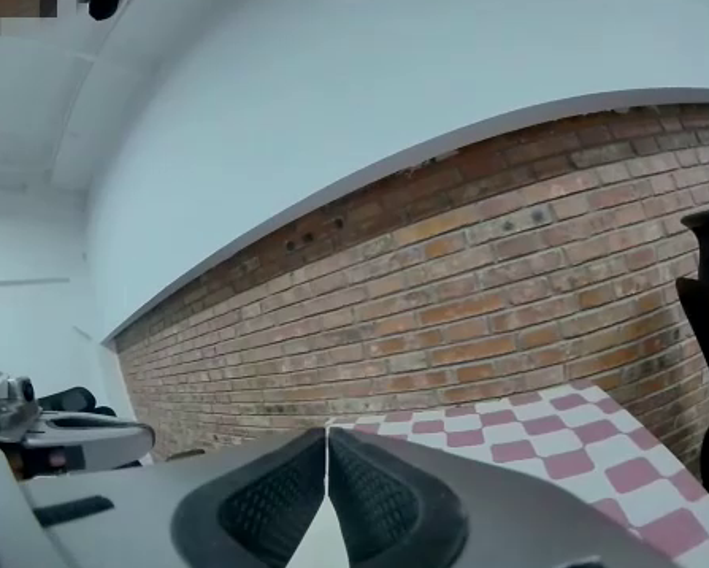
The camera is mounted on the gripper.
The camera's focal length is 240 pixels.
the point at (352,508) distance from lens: 0.072 m
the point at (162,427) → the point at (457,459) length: 2.161 m
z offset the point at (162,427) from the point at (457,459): 1.211 m
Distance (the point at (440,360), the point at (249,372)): 0.744 m
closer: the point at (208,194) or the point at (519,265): the point at (519,265)
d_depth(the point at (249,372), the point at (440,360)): 0.260 m
